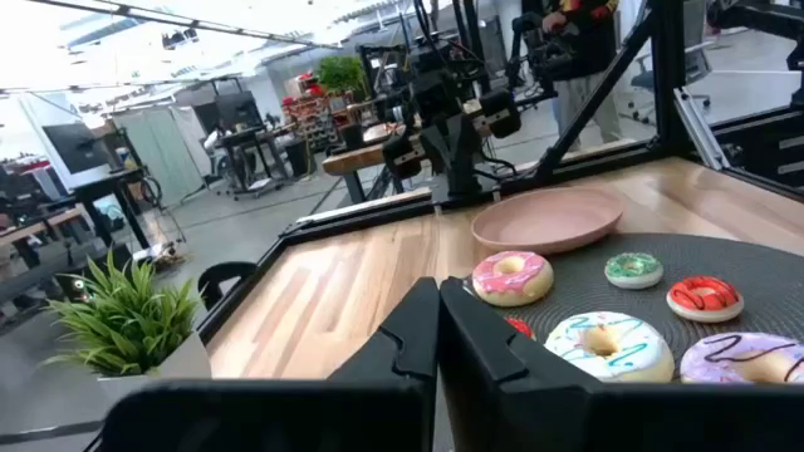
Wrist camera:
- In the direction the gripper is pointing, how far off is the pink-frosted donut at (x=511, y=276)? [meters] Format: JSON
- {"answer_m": 0.281}
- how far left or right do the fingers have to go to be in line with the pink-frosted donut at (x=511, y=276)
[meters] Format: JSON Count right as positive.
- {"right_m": 0.099}
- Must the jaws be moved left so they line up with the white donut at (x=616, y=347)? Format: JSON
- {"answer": false}
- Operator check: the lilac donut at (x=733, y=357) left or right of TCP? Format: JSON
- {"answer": "right"}
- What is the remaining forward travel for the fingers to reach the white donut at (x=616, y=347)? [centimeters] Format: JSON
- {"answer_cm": 14.9}
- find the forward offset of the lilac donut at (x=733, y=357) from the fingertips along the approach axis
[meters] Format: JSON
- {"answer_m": 0.113}
